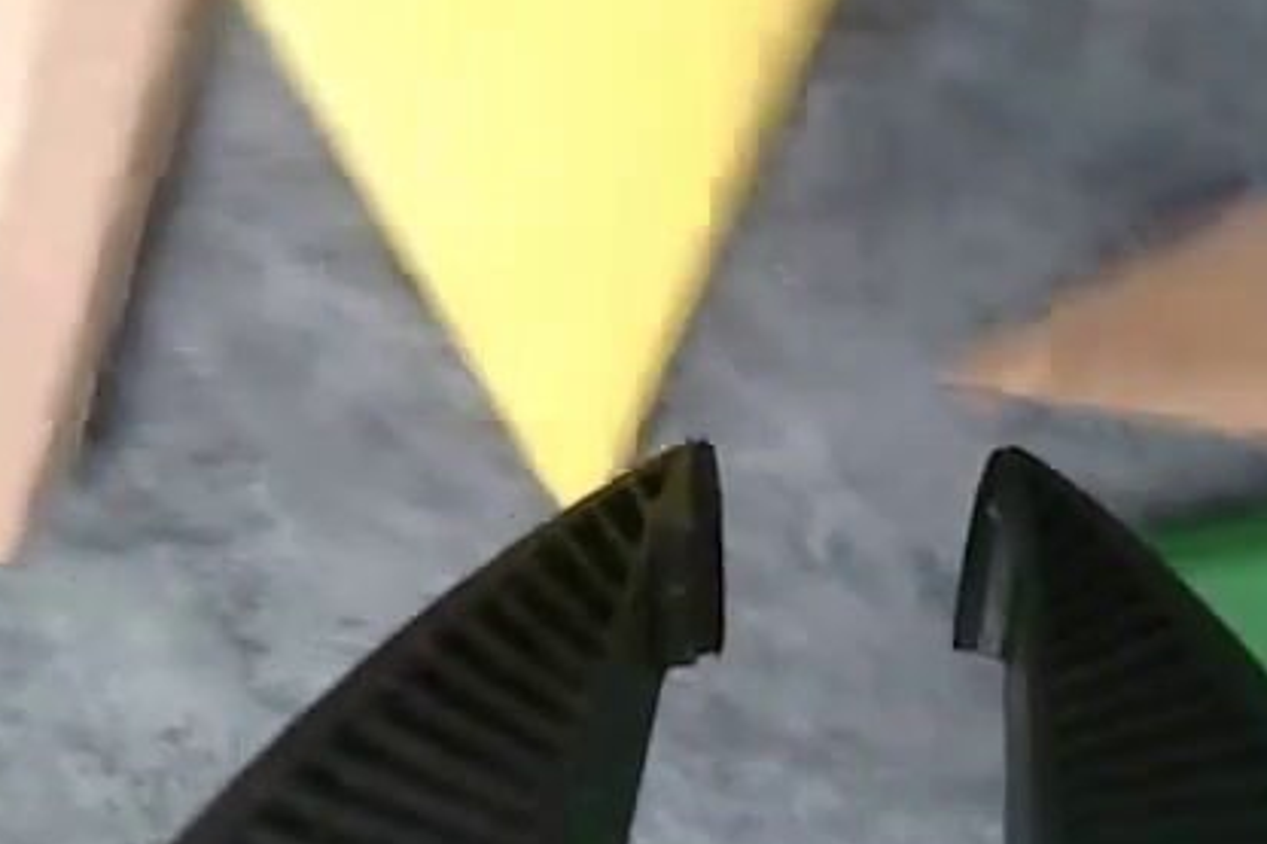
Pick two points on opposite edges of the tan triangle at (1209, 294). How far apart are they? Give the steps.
Physical size ≈ 2.4 cm
Edge pixels: (1184, 428), (1228, 198)
Apparent size = sqrt((1228 - 1184)^2 + (428 - 198)^2) = 234 px
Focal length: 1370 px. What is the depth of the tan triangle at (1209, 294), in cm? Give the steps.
Depth = focal length * physical size / apparent size = 1370 * 2.4 / 234 = 14.1 cm
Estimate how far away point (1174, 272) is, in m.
0.13
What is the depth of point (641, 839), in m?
0.17
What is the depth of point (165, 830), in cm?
17.4
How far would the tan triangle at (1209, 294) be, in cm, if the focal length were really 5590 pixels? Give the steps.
Depth = focal length * physical size / apparent size = 5590 * 2.4 / 234 = 57.3 cm
